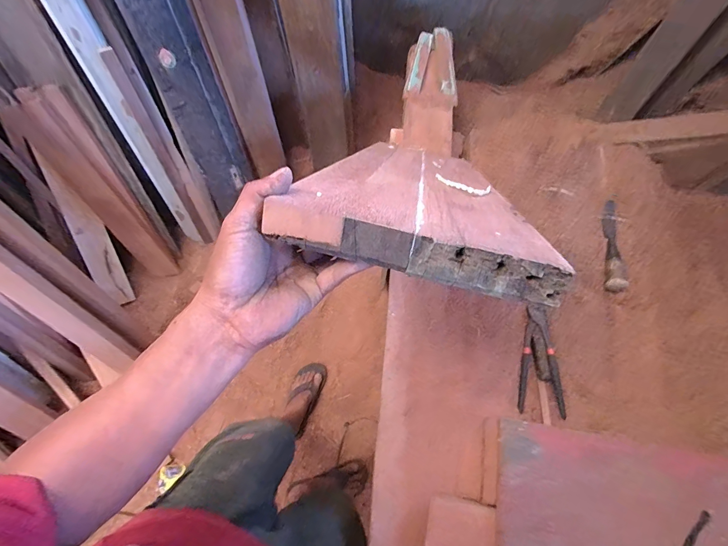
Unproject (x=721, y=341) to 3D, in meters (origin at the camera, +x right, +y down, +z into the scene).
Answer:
(0.761, 0.145, 0.779)

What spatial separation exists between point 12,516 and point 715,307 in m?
1.161

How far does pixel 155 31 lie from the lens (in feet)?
2.786

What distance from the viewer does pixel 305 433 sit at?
1377 mm

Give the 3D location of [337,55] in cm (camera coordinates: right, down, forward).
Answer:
(-8.2, -66.2, 111.7)

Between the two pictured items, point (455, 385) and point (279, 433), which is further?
point (279, 433)

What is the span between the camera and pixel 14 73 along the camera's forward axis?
3.713ft

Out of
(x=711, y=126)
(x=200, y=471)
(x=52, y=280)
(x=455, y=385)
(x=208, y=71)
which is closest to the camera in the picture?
(x=200, y=471)

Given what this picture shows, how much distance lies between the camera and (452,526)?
0.610 meters

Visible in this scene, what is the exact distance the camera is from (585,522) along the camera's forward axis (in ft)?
1.891

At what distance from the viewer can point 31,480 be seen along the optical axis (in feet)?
0.837

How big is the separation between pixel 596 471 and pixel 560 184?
0.624 meters

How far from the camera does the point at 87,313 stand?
1629 mm

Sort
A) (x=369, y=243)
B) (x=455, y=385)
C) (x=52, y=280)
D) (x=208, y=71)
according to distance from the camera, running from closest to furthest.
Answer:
1. (x=369, y=243)
2. (x=455, y=385)
3. (x=208, y=71)
4. (x=52, y=280)

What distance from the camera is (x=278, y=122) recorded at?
4.649 ft

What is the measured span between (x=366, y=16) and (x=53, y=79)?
3.619ft

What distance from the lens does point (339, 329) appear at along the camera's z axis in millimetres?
1503

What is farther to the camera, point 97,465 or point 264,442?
point 264,442

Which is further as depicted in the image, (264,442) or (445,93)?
(445,93)

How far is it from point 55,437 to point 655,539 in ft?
2.549

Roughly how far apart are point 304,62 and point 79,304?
138.6 cm

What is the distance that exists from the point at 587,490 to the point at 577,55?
1.871 m

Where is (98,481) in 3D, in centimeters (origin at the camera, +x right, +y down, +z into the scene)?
(-19.1, 15.1, 26.4)
